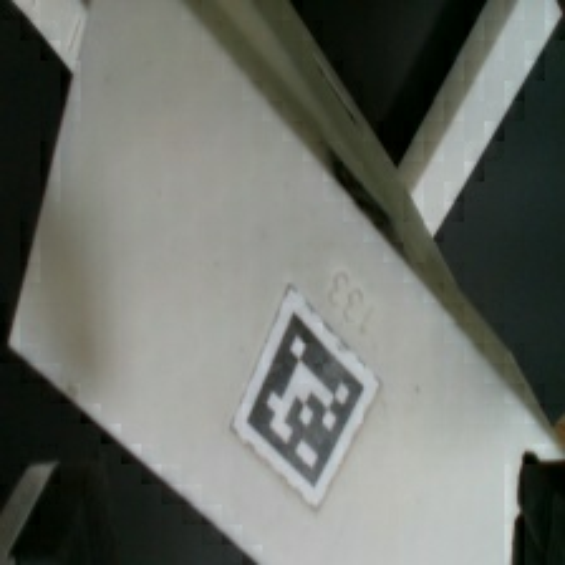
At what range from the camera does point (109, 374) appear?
0.085m

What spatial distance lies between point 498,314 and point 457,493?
0.208 metres

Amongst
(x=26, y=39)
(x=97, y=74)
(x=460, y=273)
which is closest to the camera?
(x=97, y=74)

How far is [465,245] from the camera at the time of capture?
0.860 ft

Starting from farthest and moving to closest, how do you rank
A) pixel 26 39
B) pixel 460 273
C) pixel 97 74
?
pixel 460 273
pixel 26 39
pixel 97 74

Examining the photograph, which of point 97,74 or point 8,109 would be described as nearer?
point 97,74

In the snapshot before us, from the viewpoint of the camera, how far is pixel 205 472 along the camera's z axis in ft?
0.301

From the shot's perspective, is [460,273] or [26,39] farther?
[460,273]

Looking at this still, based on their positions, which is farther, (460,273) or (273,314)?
(460,273)

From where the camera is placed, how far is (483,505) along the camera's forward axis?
0.096m

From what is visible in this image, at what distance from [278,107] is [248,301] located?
0.076 ft

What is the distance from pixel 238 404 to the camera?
8.9 centimetres

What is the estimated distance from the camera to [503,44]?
0.682ft

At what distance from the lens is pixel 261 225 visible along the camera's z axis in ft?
0.261

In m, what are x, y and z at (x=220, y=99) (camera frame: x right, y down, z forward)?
(-0.012, -0.019, 0.074)

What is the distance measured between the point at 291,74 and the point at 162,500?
0.236 metres

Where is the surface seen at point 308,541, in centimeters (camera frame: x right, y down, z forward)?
(0.5, 3.6, 9.7)

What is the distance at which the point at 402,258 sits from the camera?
82 mm

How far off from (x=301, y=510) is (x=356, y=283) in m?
0.035

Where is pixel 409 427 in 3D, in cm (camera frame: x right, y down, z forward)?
(2.8, 1.9, 9.1)

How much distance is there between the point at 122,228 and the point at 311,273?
1.49 inches

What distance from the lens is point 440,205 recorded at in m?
0.226

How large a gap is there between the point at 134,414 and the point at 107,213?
0.085ft
